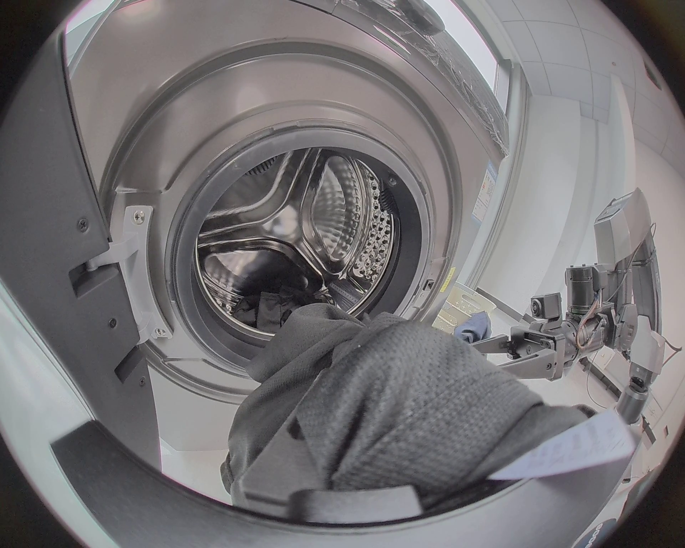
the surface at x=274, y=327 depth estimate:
388 mm.
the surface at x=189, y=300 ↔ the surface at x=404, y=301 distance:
289 mm.
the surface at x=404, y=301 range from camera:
294 mm.
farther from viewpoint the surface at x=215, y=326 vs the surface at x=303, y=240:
The surface at x=303, y=240.
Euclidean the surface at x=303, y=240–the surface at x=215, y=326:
323 mm.
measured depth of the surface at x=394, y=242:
313 mm.
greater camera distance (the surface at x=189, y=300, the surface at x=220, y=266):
The surface at x=220, y=266.
